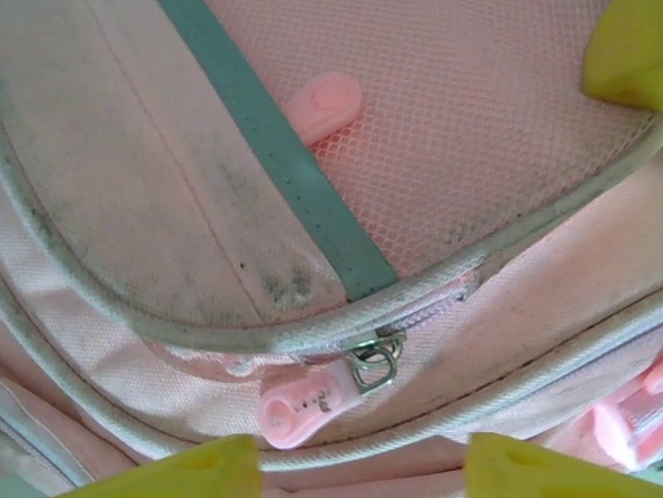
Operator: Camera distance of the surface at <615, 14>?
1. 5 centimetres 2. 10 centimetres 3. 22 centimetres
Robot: 2. 10 centimetres
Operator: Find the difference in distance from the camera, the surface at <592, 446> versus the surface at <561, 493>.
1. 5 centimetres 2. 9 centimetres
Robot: 2. 9 centimetres
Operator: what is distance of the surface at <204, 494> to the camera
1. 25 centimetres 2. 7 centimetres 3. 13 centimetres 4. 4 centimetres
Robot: 2. 7 centimetres
